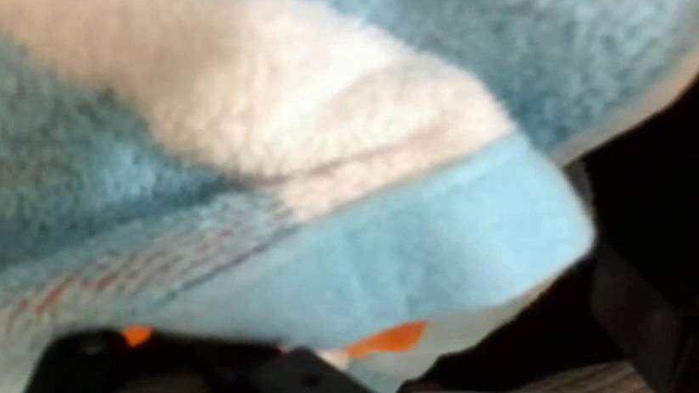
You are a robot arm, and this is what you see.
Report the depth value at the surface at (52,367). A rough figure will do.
~10 centimetres

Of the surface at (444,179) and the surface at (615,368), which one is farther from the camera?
the surface at (615,368)

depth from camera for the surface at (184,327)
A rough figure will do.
~11 centimetres

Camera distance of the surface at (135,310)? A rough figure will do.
~10 centimetres

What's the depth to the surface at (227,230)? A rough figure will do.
~11 centimetres

